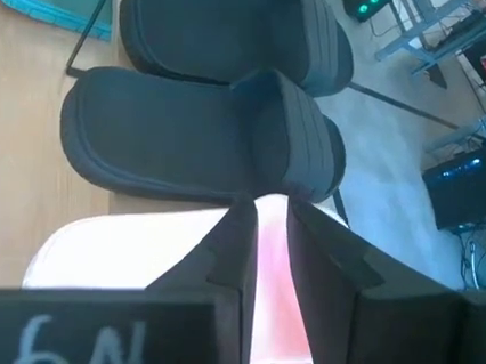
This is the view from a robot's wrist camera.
[request] How far is the black slide at column 168, row 139 from the end of the gripper fingers?
[reply] approx. 6 inches
